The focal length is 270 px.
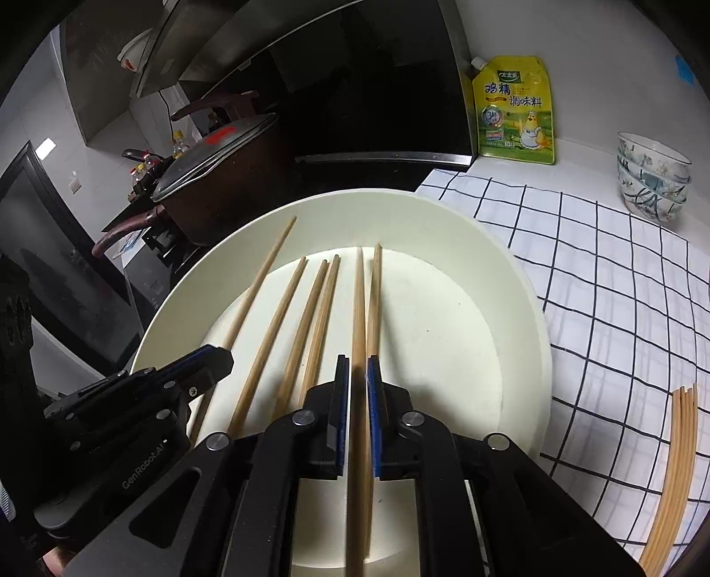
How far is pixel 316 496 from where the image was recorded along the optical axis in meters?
0.13

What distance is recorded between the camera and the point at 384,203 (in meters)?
0.20

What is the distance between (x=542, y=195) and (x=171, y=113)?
55.01 inches

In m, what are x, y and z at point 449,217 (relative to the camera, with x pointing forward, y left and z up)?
(0.164, -0.061, 0.055)

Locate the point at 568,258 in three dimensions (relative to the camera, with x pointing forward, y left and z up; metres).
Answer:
(0.196, -0.199, 0.042)

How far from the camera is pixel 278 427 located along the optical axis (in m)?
0.07

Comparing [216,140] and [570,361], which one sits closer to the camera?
[570,361]

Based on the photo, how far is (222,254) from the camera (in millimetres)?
239

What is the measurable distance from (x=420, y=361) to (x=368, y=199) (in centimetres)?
13.2

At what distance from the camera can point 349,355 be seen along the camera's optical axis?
18.4 cm

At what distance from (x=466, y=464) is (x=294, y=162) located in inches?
13.80

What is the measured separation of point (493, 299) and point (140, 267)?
0.81 m

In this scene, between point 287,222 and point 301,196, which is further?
point 301,196

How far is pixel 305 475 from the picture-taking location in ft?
0.21

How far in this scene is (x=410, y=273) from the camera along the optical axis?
21.3cm

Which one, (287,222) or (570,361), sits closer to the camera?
(570,361)

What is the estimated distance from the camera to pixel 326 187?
17.04 inches
